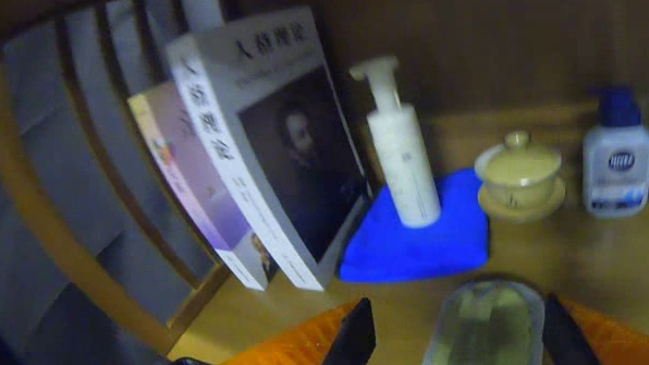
does the small white bottle near (617, 157) sit further than 100 millimeters away from the lens yes
Compute the depth of the white pump bottle near (401, 147) in camera coordinates. roughly 290 millimeters
Work out whether the point at (317, 4) or the yellow lidded cup near (521, 172) is the more distant one. the point at (317, 4)
What is the distance between the camera and the blue cloth near (416, 245)? roughly 293 millimeters
is the camera less than 700 millimeters away from the point at (398, 140) yes
What's the camera's distance to the point at (253, 208)? roughly 282 millimeters
Depth-wise, the point at (260, 102) or the point at (168, 255): which comes first? the point at (260, 102)
How far would I have to move to get from the small white bottle near (617, 157) to the blue cloth near (416, 245) in a straight line? roughly 189 millimeters
